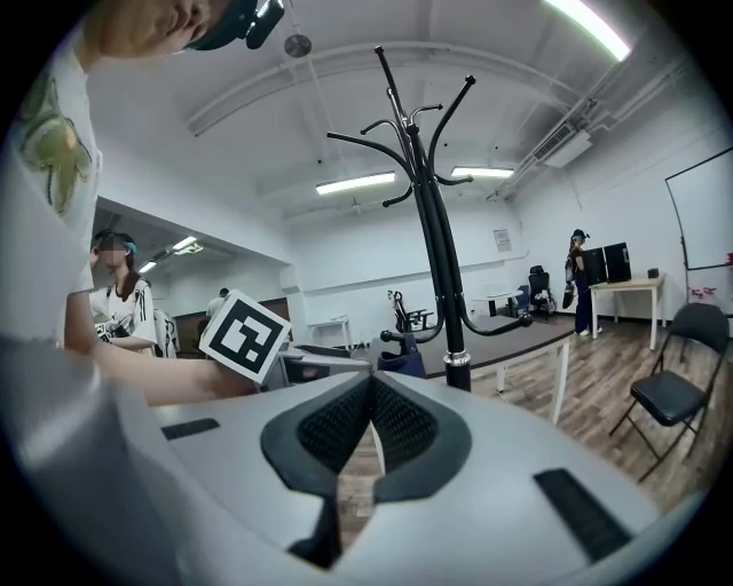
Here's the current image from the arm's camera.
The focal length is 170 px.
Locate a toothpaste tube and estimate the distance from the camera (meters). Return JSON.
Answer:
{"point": null, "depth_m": null}
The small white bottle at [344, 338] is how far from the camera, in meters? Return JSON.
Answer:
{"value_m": null}
Can you tell if the spot at [417, 228] is closer to the camera than the spot at [263, 321]? Return JSON.
Answer:
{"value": false}
Is a stand in the frame? Return JSON.
Answer:
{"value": true}
